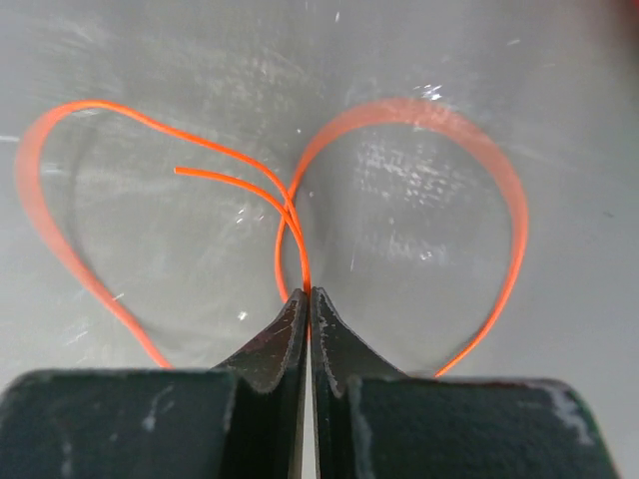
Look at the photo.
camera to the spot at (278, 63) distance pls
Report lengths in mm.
133 mm
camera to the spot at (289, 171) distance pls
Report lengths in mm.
147 mm
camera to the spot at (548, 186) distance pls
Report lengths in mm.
146 mm
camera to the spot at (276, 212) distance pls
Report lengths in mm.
154 mm
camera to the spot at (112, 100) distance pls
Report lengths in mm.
139 mm
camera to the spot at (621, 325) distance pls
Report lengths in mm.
169 mm
